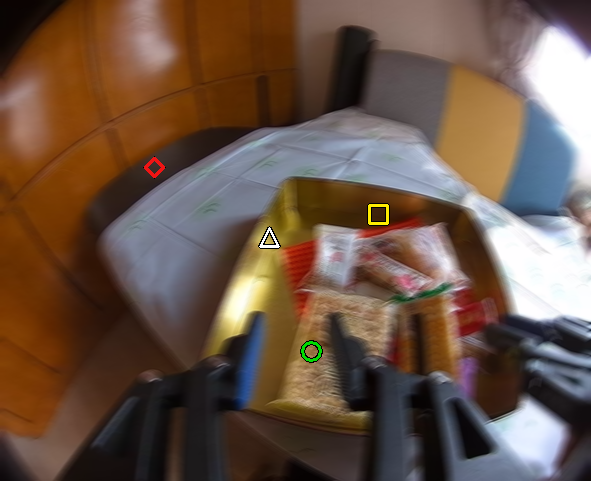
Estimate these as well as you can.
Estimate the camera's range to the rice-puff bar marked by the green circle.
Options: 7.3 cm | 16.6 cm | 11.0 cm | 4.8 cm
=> 16.6 cm
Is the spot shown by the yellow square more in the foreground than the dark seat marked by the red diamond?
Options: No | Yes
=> Yes
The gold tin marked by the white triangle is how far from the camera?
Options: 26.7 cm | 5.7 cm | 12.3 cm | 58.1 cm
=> 26.7 cm
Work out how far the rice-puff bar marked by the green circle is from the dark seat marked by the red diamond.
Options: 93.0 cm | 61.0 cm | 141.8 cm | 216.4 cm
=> 61.0 cm
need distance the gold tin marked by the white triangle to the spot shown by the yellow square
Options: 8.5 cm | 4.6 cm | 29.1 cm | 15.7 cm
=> 15.7 cm
